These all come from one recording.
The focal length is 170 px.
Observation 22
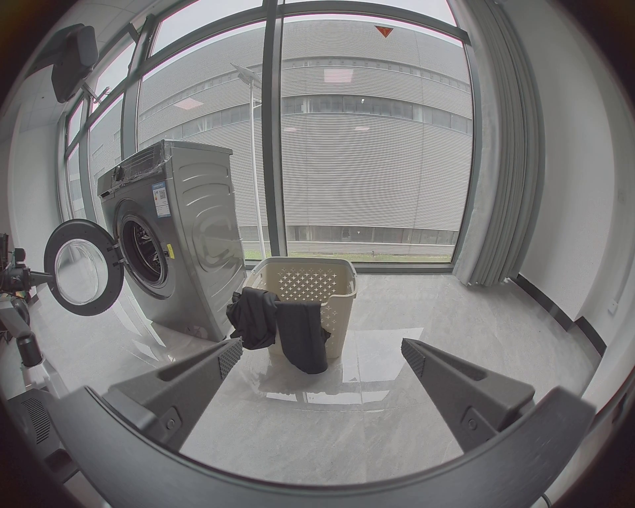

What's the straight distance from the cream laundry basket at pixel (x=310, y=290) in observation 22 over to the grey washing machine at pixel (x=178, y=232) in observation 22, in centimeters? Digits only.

57.4

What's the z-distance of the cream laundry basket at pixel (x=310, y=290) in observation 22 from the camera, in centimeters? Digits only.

77.6

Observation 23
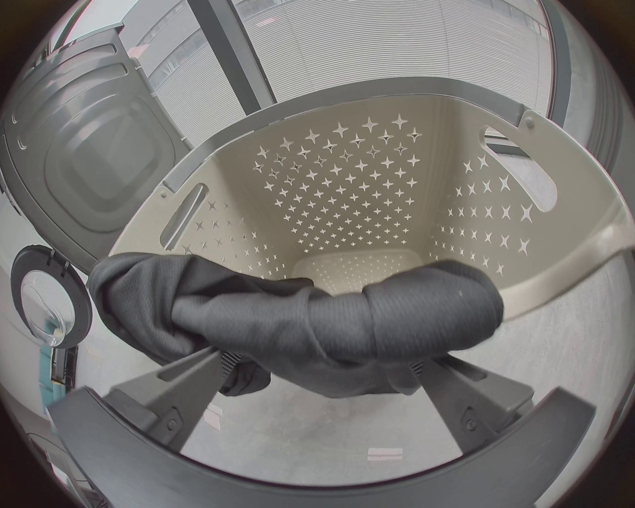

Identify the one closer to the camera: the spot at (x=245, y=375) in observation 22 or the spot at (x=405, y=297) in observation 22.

spot at (x=245, y=375) in observation 22

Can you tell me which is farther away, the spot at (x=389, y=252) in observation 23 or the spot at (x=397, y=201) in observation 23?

spot at (x=389, y=252) in observation 23

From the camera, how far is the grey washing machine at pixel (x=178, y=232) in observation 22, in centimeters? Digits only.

45.4

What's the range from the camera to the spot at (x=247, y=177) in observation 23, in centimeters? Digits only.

26.2

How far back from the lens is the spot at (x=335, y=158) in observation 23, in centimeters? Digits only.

23.6

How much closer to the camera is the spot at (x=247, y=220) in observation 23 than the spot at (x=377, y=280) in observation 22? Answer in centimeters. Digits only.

88.0

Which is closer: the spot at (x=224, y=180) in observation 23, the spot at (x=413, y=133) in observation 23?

spot at (x=413, y=133) in observation 23

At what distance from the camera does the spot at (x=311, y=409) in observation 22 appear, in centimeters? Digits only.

45.3

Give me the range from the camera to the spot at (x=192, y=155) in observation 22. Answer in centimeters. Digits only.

46.3

